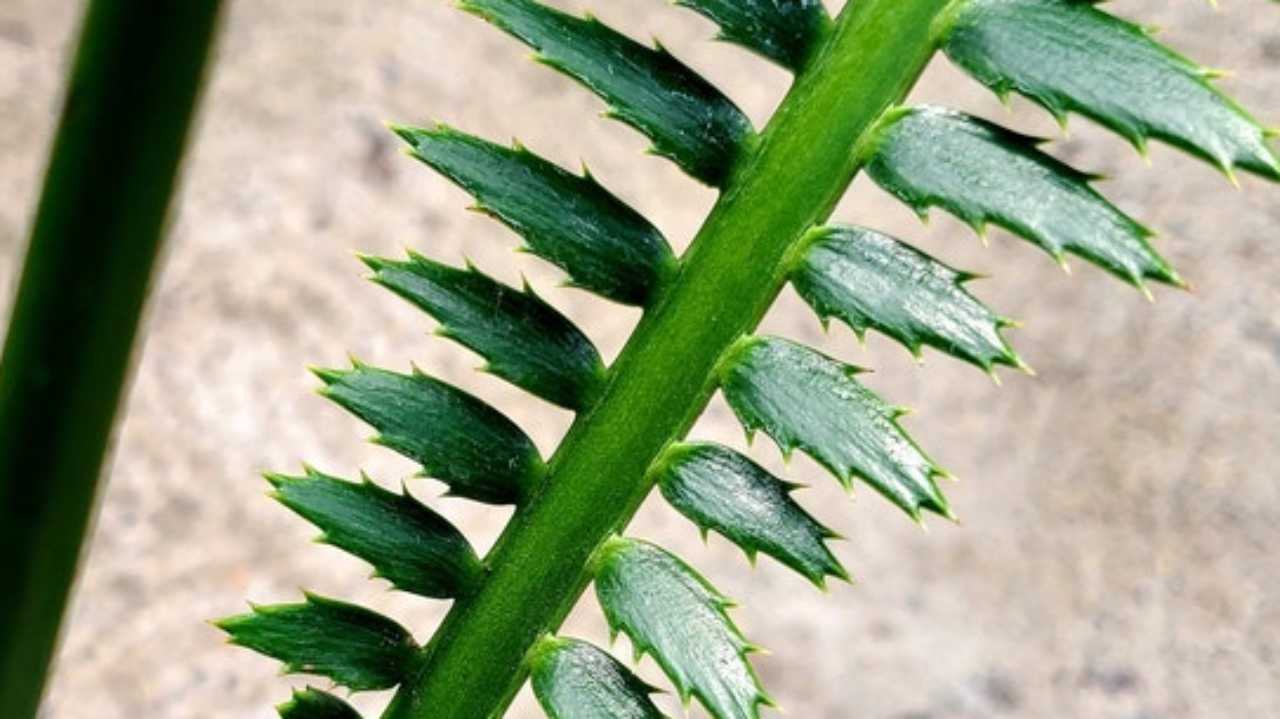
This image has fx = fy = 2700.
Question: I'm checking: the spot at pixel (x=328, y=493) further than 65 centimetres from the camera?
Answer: no

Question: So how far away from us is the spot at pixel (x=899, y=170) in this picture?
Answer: about 35.9 centimetres

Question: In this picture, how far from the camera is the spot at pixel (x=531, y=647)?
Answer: about 37.7 centimetres

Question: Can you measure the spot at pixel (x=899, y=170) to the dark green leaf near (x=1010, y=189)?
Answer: about 1.5 centimetres

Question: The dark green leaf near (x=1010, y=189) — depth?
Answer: about 36.1 centimetres

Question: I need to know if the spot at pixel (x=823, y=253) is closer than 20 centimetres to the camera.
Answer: no

